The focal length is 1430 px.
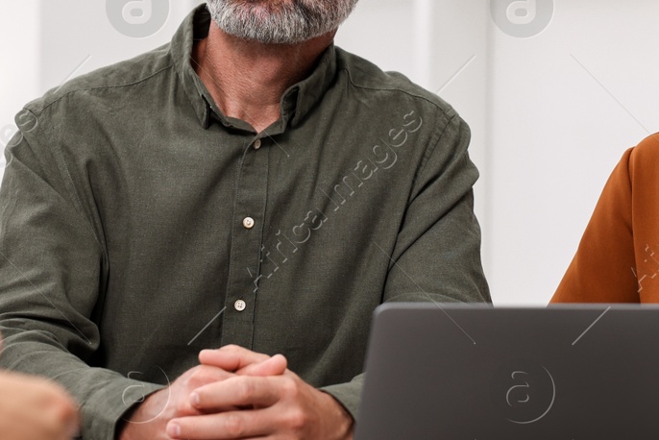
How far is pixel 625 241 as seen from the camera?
2.03 metres

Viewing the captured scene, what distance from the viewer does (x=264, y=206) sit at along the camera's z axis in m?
1.93

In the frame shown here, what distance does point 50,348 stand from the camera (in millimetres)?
1672

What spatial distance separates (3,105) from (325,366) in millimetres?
2334

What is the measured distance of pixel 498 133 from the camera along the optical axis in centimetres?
401

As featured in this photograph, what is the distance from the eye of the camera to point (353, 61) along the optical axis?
215cm

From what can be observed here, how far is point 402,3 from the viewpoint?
4093 millimetres

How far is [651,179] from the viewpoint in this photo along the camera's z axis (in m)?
2.02

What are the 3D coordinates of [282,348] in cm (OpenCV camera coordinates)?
(-6, 17, 194)

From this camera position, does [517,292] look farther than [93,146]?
Yes

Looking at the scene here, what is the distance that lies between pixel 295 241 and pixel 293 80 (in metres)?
0.25

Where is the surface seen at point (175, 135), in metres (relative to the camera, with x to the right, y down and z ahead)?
(-0.21, -0.11, 1.94)

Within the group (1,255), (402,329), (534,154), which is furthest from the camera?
(534,154)

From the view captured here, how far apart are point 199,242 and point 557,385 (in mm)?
878

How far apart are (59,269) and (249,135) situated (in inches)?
13.2

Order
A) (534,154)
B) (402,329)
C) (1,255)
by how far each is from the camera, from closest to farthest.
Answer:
1. (402,329)
2. (1,255)
3. (534,154)

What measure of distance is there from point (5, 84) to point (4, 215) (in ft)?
7.43

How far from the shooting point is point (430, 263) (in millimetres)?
1933

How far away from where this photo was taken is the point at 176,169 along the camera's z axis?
75.6 inches

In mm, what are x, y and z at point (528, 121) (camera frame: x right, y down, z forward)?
(552, -273, 3951)

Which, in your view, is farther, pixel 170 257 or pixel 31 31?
pixel 31 31

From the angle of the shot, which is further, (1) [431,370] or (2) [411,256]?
(2) [411,256]

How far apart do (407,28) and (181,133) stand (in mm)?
2224
